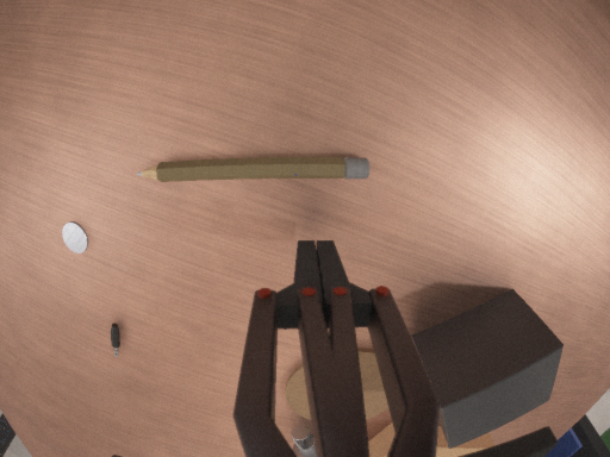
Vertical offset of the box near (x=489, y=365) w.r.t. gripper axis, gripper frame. Down: 6.0 centimetres.
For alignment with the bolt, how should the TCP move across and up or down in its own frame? Left: 0.7 centimetres and down: 17.5 centimetres.
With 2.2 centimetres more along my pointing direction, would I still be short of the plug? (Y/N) N.
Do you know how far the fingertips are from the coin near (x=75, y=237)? About 15.3 centimetres.
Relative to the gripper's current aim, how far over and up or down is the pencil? Left: 2.6 centimetres and up: 3.9 centimetres.
